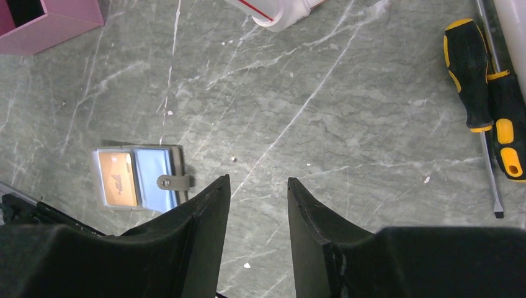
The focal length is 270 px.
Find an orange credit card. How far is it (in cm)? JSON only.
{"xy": [115, 161], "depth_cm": 40.2}
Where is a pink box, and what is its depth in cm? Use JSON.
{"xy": [41, 23], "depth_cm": 33.1}
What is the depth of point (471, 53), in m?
0.229
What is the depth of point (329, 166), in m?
0.320
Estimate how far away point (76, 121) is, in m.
0.434
